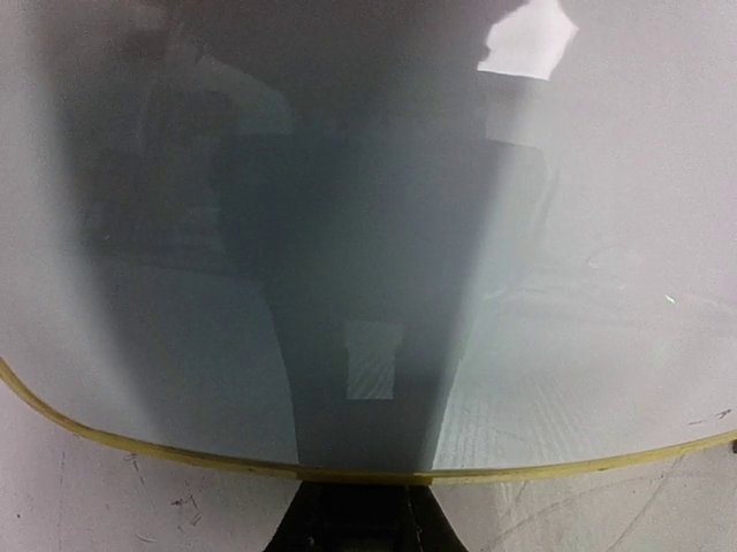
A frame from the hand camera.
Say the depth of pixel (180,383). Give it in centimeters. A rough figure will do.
The camera sees pixel (180,383) at a depth of 11 centimeters.
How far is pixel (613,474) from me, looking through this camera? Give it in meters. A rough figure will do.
From the viewpoint of this photo, pixel (613,474) is 0.10 meters away.
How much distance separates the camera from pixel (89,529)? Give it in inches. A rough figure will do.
From the viewpoint of this photo, pixel (89,529) is 3 inches away.
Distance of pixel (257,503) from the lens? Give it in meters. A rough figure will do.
From the lens, pixel (257,503) is about 0.10 meters away.
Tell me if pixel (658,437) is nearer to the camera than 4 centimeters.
no
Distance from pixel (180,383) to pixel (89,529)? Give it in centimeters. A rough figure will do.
The 3D distance between pixel (89,529) and pixel (180,383) comes to 6 centimeters.
